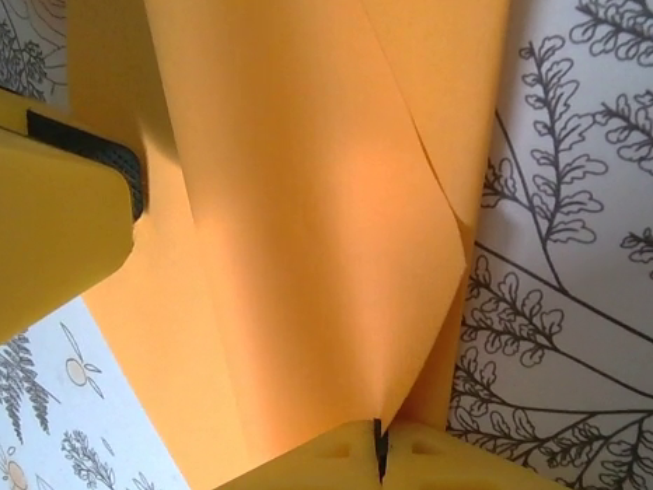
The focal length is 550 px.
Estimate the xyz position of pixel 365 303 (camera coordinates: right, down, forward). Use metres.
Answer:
(0.006, 0.009, 0.089)

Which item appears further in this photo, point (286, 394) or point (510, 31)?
point (286, 394)

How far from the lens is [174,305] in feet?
0.396

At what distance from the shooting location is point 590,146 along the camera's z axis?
66 mm

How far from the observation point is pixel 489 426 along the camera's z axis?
8.3cm

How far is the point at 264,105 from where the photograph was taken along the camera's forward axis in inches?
3.57

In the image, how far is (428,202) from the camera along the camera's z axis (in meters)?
0.079

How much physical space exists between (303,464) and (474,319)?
3.2 centimetres

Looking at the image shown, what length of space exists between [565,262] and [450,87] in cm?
2.8

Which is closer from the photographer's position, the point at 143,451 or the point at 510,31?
the point at 510,31

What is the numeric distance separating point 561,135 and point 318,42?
0.038 metres

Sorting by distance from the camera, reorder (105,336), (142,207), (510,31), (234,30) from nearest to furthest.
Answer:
(510,31), (234,30), (142,207), (105,336)

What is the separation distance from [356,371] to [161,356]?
5.4 centimetres

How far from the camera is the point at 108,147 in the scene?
11.3 centimetres

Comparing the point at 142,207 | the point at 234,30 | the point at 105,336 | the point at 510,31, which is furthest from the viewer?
the point at 105,336

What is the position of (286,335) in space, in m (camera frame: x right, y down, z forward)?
(-0.007, 0.016, 0.100)

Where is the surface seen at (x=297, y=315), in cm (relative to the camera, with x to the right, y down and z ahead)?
(-0.5, 1.2, 9.8)

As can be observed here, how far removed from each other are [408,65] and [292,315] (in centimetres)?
4.7

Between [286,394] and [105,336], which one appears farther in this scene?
[105,336]

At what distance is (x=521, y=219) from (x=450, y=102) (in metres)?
0.019

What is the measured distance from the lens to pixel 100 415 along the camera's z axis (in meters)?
0.150

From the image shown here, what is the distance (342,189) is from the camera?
8.7cm

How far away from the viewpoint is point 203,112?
0.097 metres
